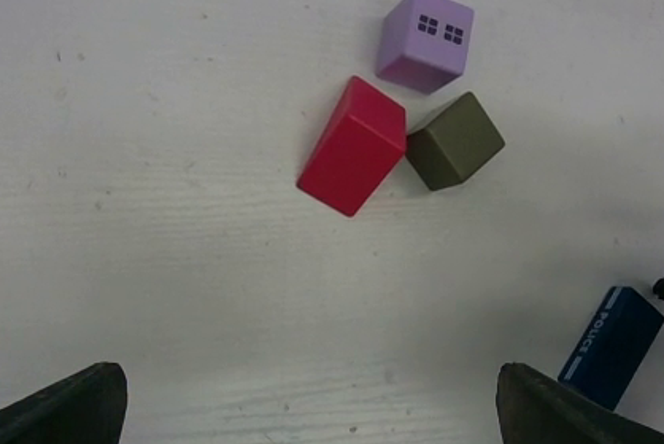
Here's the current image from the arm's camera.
Which of the magenta block near (x=353, y=145) and the purple cube near (x=424, y=38) is the more distant one from the gripper's fingertips?
purple cube
Does the olive cube near (x=455, y=140) have to be pushed rightward to align with the gripper, assuming the gripper remains in place? Return a boolean.
False
Direction in the image for moving the olive cube near (x=455, y=140) to the purple cube near (x=424, y=38)? Answer up or down.
up
